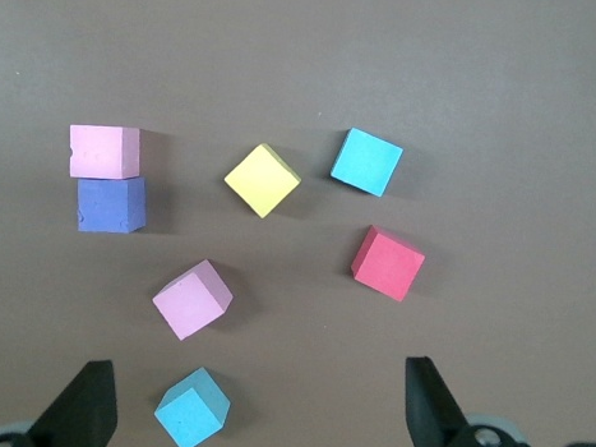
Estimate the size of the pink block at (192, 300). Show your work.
Real size ≈ 7.8 cm
Edges: (166, 319), (222, 280)
Size in pixels = √((222 - 166)² + (319 - 280)²) = 68 px
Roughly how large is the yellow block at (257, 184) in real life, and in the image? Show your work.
Real size ≈ 6.1 cm
Edges: (244, 198), (282, 160)
Size in pixels = √((282 - 244)² + (198 - 160)²) = 54 px
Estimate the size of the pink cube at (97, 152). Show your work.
Real size ≈ 7.5 cm
Edges: (72, 152), (139, 152)
Size in pixels = 139 - 72 = 67 px
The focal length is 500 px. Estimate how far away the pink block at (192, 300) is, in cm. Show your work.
Distance from the camera = focal length · real size / size in pixels = 500 · 7.8 / 68 = 57.4 cm
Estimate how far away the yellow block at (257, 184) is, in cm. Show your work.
Distance from the camera = focal length · real size / size in pixels = 500 · 6.1 / 54 = 56.5 cm
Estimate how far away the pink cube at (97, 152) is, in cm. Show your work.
Distance from the camera = focal length · real size / size in pixels = 500 · 7.5 / 67 = 56.0 cm
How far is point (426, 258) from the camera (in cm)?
60.7
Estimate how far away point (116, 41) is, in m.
0.607
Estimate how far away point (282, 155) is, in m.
0.608
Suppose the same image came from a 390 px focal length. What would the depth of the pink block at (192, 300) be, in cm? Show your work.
Distance from the camera = focal length · real size / size in pixels = 390 · 7.8 / 68 = 44.7 cm
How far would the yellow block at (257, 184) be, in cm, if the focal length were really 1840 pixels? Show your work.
Distance from the camera = focal length · real size / size in pixels = 1840 · 6.1 / 54 = 207.9 cm
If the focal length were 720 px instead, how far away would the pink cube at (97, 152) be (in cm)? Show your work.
Distance from the camera = focal length · real size / size in pixels = 720 · 7.5 / 67 = 80.6 cm
